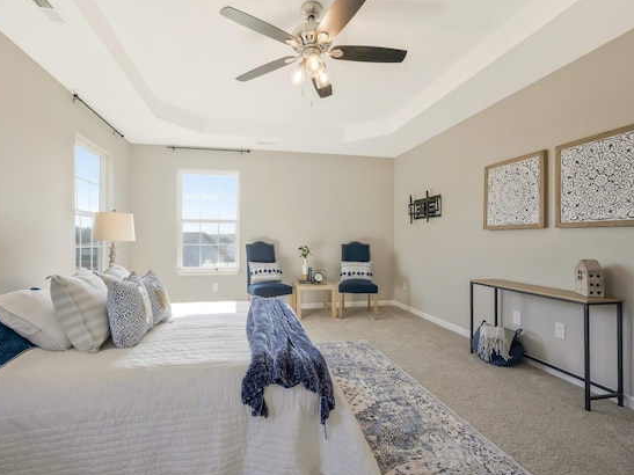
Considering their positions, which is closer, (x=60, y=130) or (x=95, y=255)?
(x=60, y=130)

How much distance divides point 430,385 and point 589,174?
2.03 m

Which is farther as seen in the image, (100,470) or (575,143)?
(575,143)

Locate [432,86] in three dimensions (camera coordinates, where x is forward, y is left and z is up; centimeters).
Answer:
(336, -119, 157)

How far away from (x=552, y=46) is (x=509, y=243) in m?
1.70

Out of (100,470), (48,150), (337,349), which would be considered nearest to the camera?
(100,470)

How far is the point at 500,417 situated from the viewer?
84.2 inches

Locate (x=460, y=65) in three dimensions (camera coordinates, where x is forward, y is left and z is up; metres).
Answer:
(2.94, -1.29, 1.55)

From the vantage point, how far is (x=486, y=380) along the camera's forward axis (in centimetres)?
267

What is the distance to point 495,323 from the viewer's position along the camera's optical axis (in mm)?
3263

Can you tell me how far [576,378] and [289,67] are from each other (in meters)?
3.54

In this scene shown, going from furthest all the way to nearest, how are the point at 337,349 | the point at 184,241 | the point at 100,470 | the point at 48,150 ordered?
1. the point at 184,241
2. the point at 337,349
3. the point at 48,150
4. the point at 100,470

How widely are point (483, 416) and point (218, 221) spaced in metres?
4.10

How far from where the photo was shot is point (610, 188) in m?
2.40

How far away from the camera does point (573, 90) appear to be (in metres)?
2.65

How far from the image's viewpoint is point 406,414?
84.2 inches

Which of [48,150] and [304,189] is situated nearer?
[48,150]

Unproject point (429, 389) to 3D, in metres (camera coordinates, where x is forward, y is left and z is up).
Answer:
(2.49, -0.85, -1.17)

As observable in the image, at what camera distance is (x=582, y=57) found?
2.57m

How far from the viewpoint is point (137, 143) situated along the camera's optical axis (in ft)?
14.9

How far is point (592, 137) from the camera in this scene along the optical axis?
8.19ft

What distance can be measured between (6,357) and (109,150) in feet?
10.2

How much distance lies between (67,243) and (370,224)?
4.11 meters
